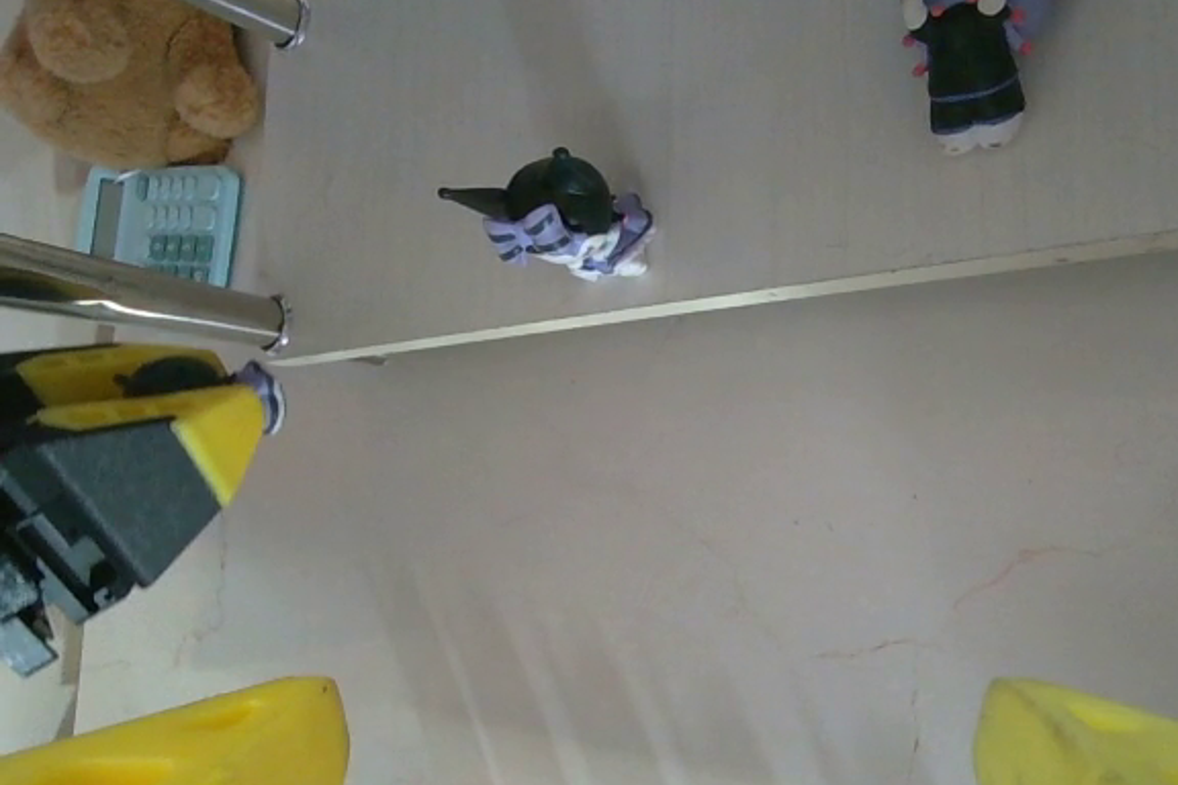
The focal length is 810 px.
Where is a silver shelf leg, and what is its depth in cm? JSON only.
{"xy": [48, 279], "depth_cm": 31.7}
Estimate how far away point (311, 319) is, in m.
0.388
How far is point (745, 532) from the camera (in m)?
0.322
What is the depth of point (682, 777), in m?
0.329
